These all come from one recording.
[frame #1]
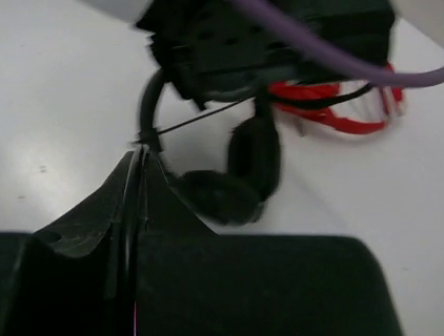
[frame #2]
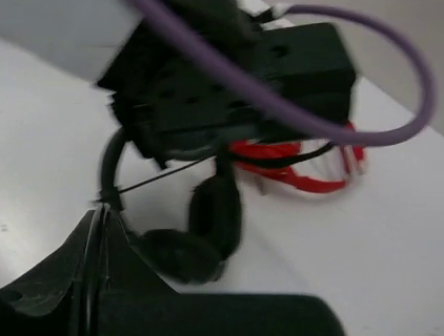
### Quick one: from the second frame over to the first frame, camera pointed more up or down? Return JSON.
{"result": "down"}

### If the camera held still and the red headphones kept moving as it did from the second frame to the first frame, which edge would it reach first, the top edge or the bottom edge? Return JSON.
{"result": "the top edge"}

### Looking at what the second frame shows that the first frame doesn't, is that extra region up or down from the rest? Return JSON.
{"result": "up"}

